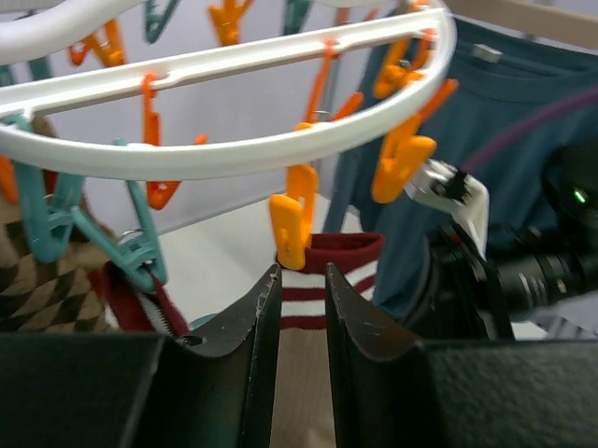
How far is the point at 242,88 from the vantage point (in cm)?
81.6

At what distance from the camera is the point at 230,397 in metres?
0.06

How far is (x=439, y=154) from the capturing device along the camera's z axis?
497mm

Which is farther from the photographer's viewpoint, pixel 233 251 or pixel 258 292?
pixel 233 251

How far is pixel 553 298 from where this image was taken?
0.853 feet

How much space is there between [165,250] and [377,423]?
77.5cm

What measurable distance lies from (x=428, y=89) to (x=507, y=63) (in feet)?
1.02

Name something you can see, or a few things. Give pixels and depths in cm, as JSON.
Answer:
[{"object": "maroon-striped cuff", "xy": [341, 252], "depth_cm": 19.8}, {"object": "orange clothespin", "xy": [291, 219], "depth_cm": 16.6}]

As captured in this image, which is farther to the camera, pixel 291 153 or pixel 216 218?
pixel 216 218

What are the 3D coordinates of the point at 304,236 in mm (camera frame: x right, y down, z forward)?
(0, 5, 174)

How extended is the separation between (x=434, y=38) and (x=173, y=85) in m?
0.16

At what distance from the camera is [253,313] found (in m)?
0.09

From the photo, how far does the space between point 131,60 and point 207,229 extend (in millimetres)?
382

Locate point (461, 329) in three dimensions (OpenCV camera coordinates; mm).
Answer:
(123, 82, 285)

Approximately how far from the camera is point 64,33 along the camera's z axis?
0.21 metres

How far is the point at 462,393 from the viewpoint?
33mm

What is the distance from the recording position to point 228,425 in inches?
2.57

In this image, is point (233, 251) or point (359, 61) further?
point (359, 61)
